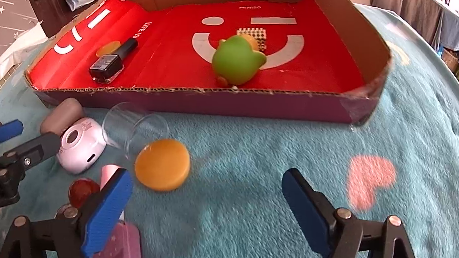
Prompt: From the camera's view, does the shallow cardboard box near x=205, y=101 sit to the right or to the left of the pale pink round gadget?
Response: right

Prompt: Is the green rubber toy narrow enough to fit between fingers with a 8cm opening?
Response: yes

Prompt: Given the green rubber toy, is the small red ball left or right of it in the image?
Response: left

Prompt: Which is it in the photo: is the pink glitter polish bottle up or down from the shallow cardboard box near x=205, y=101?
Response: down

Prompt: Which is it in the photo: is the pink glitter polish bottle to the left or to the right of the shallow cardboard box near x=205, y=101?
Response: left

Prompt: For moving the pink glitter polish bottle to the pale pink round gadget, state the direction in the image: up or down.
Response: up

